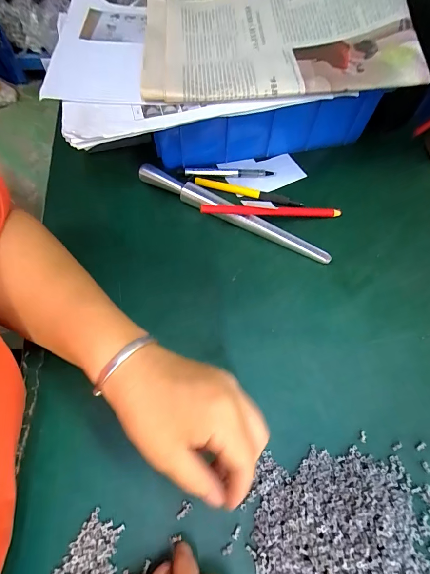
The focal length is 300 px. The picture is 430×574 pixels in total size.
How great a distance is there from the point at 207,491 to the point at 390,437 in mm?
165

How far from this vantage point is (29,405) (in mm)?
263

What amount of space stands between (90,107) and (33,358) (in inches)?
9.94

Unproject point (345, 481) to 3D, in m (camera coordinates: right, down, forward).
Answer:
(0.101, 0.150, 0.235)

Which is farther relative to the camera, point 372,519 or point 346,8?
point 346,8

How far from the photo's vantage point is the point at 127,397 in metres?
0.19

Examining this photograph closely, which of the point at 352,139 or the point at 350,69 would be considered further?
the point at 352,139

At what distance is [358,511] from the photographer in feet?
0.71

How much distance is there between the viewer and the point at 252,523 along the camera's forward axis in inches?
9.00

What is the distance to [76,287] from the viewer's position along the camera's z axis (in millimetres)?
243

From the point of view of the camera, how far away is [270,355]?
0.945 ft

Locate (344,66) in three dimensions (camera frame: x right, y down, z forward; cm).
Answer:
(12.7, -21.6, 29.8)

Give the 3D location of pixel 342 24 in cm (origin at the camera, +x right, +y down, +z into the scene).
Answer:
(13.4, -27.7, 32.1)

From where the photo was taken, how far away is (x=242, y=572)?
0.714ft

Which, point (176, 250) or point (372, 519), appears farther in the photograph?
point (176, 250)

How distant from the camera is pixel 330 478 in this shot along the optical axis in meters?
0.24

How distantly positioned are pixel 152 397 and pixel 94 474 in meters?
0.11

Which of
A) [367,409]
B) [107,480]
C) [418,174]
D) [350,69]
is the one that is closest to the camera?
[107,480]

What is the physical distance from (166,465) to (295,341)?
6.29 inches

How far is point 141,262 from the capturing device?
13.54 inches

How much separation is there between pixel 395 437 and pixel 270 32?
0.41 meters

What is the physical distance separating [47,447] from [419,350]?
13.53 inches

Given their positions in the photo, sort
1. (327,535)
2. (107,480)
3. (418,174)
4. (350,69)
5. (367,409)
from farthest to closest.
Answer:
(418,174) → (350,69) → (367,409) → (107,480) → (327,535)
